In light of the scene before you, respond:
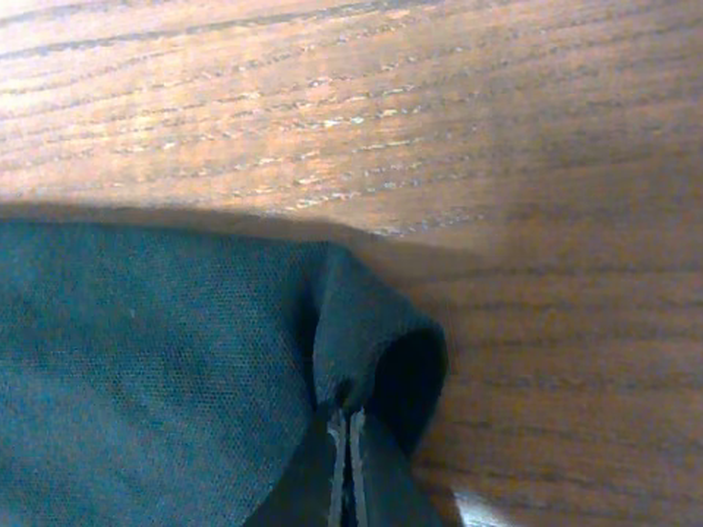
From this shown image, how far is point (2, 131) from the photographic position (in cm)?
15.0

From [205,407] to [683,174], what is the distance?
0.374ft

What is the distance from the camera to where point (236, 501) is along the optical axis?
0.375ft

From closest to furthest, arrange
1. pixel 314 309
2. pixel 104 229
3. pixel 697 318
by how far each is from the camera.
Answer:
pixel 697 318
pixel 314 309
pixel 104 229

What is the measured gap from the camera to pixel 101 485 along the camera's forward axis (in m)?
0.128

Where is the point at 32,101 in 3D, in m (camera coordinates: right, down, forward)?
(-0.099, -0.051, 0.146)

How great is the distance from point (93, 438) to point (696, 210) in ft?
0.497

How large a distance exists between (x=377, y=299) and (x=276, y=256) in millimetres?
28

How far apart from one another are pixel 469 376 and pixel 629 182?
49 mm

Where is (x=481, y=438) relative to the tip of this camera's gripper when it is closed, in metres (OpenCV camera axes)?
(0.028, 0.002, 0.003)

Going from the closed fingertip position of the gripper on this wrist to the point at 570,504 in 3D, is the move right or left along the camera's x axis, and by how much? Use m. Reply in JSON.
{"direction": "right", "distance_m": 0.044}

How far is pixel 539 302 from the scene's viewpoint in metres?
0.095

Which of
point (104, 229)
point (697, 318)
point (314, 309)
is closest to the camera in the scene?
point (697, 318)

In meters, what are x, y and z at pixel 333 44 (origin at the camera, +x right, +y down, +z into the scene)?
(-0.004, -0.052, 0.112)

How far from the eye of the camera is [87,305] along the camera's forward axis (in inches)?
5.22

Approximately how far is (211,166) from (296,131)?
0.025m

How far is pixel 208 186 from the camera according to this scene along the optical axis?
4.83 inches

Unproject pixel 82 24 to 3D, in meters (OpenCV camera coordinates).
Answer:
(-0.080, -0.072, 0.139)

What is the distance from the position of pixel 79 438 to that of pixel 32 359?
1.09 inches

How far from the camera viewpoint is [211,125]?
0.403ft

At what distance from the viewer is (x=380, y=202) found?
0.107 metres

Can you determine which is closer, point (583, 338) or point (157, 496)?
point (583, 338)

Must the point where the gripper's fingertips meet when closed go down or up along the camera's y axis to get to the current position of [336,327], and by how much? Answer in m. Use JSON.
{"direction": "up", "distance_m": 0.021}

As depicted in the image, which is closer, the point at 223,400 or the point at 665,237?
the point at 665,237

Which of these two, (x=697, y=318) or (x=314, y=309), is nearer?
(x=697, y=318)

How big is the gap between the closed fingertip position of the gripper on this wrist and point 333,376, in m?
0.012

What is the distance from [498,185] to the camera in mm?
99
